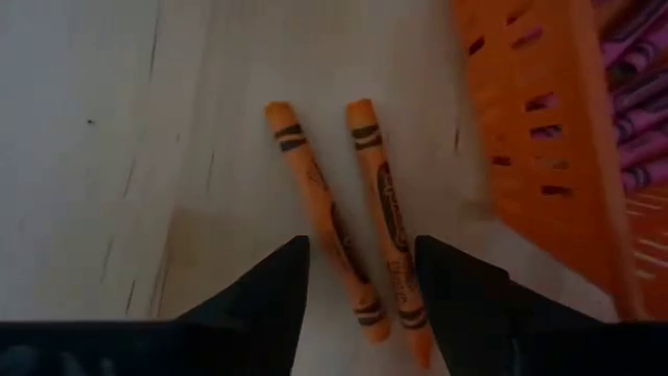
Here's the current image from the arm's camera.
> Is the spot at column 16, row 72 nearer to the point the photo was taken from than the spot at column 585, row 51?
no
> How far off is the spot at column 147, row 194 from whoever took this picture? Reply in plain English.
Close to 105 mm.
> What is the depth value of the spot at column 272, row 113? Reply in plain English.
I'd say 106 mm.
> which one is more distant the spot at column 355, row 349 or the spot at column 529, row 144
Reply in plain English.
The spot at column 355, row 349.
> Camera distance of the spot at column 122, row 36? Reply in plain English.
Looks like 100 mm.
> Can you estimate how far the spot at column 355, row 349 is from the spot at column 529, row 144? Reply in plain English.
Around 87 mm, point to point.
